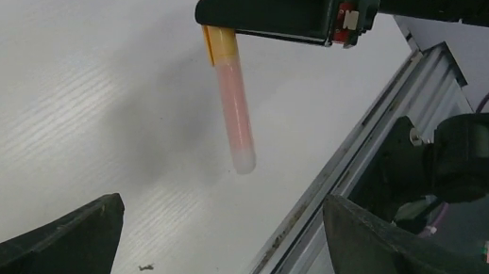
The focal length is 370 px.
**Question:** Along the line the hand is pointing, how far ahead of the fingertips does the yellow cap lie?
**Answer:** Estimated 11.6cm.

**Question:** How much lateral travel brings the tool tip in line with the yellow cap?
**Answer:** Maybe 0.4cm to the left.

